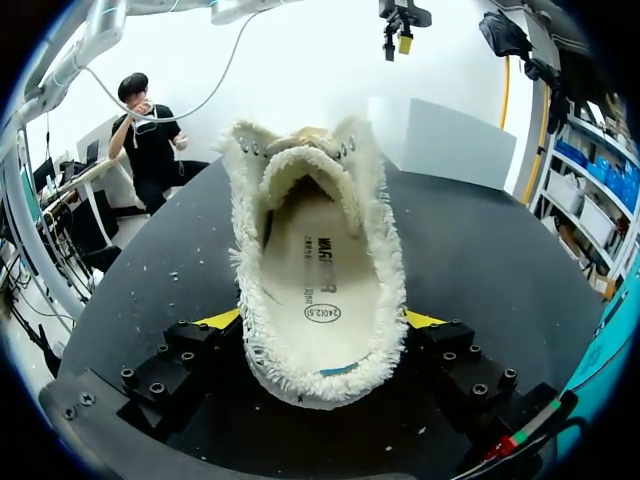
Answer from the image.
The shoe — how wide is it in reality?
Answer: 2.8 inches
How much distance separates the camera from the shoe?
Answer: 3.7 inches
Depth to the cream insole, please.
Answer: 4.4 inches
